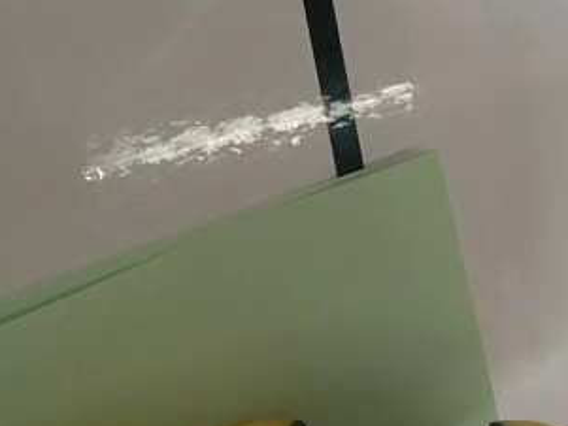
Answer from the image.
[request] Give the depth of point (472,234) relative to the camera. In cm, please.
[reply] 10 centimetres.
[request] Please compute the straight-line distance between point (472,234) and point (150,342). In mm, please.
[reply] 46 millimetres.
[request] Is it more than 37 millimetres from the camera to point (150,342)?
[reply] Yes.
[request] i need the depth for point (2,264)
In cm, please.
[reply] 8 centimetres.
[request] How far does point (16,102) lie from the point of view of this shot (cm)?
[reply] 8 centimetres.
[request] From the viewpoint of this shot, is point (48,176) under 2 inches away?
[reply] No.
